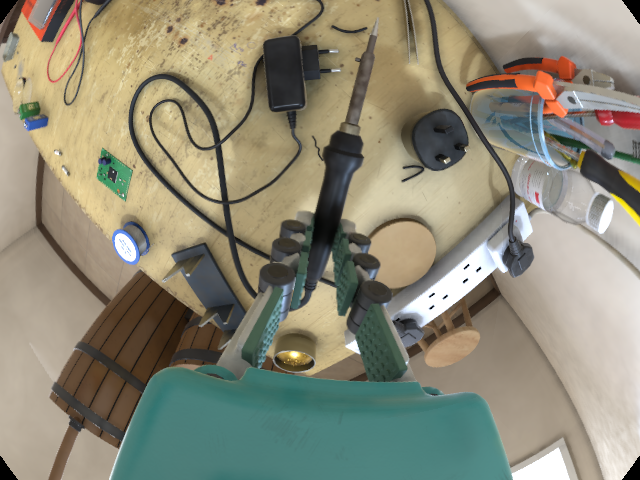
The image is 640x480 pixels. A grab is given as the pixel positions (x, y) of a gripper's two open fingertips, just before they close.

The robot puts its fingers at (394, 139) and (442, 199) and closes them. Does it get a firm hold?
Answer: No

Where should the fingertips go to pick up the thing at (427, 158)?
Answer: [[431, 180], [440, 96]]

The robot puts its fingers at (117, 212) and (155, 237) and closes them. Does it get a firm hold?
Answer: No

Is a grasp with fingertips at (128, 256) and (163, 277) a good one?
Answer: No

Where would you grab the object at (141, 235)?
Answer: [[120, 218], [148, 261]]

